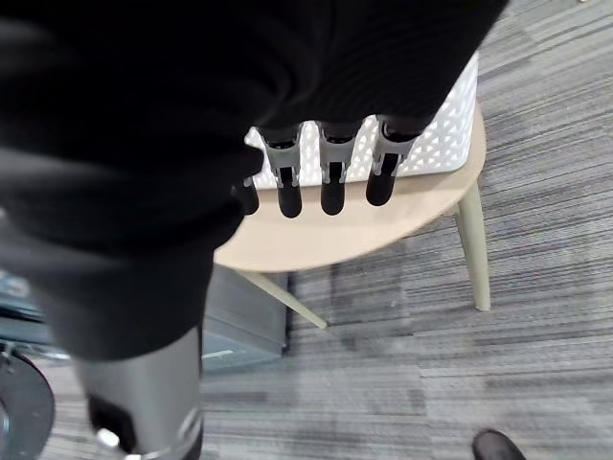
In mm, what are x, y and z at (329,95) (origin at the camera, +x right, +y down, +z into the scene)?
(9, -36, 73)

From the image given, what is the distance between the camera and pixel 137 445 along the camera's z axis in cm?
7.8

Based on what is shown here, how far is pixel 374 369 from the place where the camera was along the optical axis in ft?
2.00

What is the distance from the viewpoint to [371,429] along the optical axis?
1.874ft

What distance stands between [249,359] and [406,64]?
738 mm

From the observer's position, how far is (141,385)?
0.227 feet

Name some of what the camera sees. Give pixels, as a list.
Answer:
- chair seat (365,231)

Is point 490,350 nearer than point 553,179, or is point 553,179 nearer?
point 490,350

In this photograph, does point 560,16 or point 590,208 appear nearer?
point 590,208

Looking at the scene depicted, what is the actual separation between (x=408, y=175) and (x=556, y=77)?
692mm

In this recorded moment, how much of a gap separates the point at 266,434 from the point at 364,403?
0.24 meters

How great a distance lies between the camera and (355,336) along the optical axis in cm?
65.7

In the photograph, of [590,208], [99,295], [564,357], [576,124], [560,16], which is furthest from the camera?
[560,16]

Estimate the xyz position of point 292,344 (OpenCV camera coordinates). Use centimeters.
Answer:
(0.2, 24.1, 72.5)

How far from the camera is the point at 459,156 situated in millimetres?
273

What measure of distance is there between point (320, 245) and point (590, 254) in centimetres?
51.3

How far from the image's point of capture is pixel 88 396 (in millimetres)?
71

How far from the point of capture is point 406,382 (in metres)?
0.57
